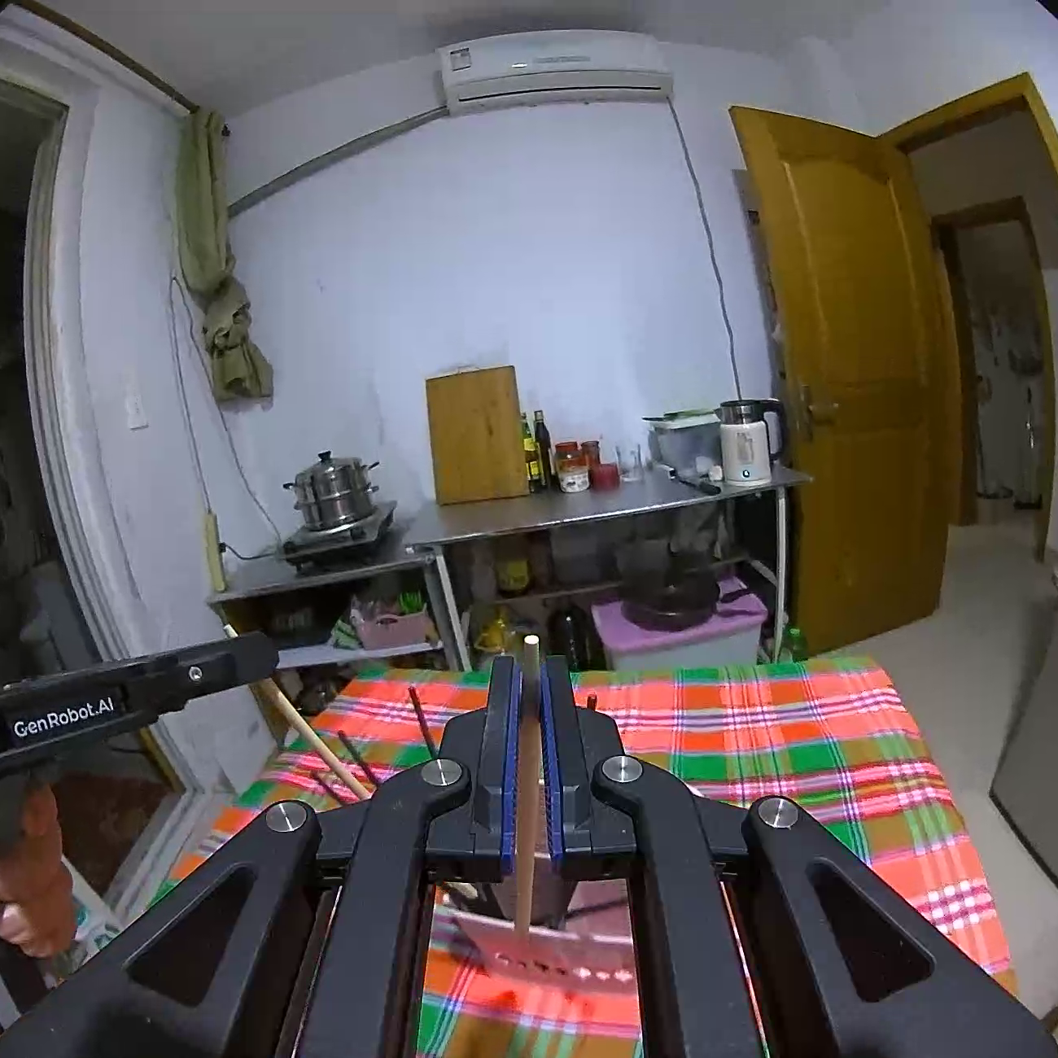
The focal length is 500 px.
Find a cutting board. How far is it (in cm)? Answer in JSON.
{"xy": [475, 431], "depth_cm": 165.9}
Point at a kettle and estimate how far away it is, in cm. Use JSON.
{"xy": [746, 435], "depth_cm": 127.8}
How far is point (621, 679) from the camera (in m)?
0.626
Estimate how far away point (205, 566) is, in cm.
131.9
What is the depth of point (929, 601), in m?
1.618
